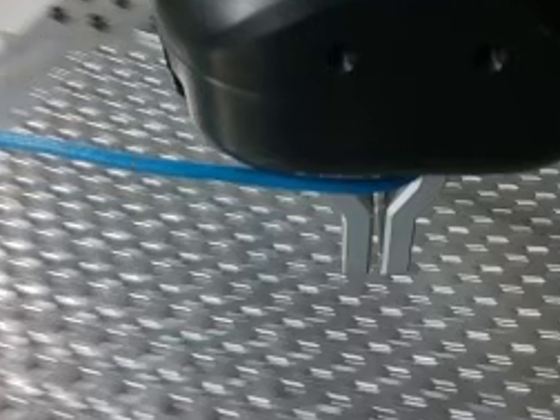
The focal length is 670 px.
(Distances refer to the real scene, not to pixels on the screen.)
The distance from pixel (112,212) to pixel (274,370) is 5 inches.
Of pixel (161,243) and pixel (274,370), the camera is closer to pixel (274,370).
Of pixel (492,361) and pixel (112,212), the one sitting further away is pixel (112,212).
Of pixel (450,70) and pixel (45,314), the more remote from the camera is pixel (45,314).
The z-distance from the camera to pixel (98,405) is 11 inches.
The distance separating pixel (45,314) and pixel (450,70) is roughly 10 inches.
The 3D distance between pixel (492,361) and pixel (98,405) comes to 6 inches.
